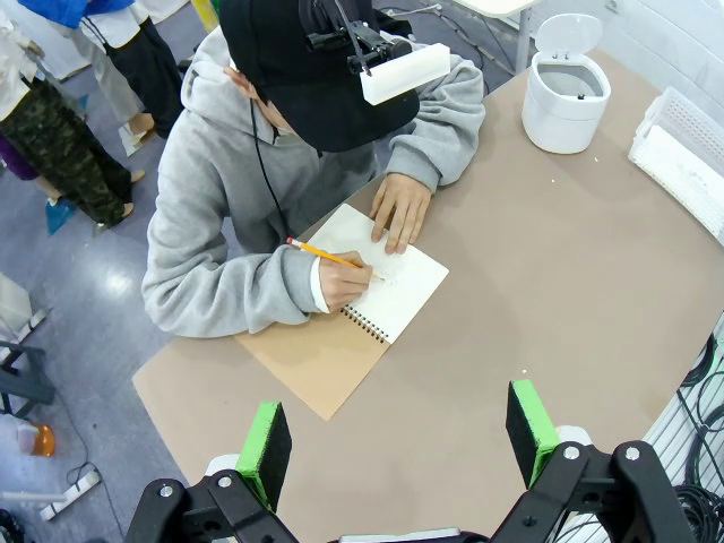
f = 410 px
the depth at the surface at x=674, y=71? About 1.23 meters
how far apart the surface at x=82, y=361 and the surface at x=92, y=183 About 0.83 meters
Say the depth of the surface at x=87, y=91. About 2.42 meters
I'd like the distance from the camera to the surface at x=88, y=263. About 1.80 meters
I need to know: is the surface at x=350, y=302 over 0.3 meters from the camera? Yes
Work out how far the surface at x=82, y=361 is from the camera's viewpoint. About 1.59 meters
